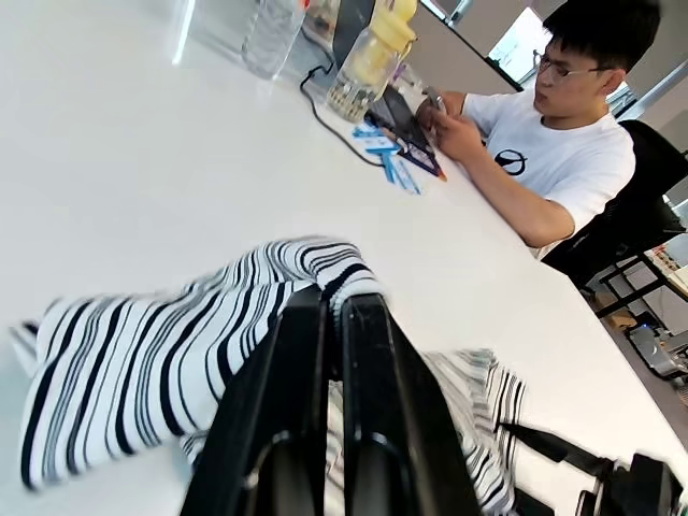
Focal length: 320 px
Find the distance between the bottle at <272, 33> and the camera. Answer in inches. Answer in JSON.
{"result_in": 17.4}
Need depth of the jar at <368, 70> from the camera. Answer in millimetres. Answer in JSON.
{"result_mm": 530}
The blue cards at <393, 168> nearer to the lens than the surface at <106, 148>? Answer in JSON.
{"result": false}
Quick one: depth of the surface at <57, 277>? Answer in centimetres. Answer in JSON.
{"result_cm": 18.3}
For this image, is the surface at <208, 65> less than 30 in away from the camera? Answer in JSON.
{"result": true}
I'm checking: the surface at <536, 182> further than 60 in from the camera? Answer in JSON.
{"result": false}
